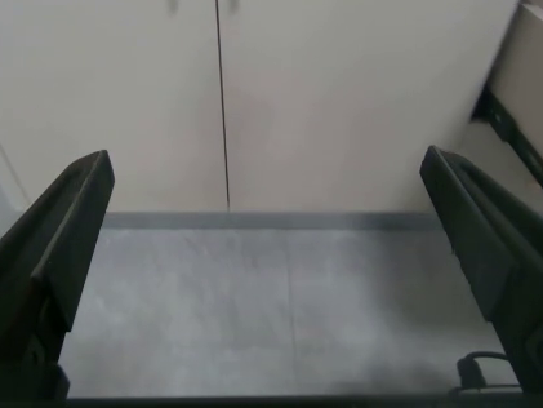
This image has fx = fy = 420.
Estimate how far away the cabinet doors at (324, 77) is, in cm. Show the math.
Actual size: about 40.6 cm
Opposite edges: (223, 77), (485, 77)
Apparent size = 485 - 223 = 262 px
Depth = focal length * actual size / apparent size = 420 * 40.6 / 262 = 65.1 cm
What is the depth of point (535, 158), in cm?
56.2
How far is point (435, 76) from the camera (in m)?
0.645
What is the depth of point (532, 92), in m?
0.570
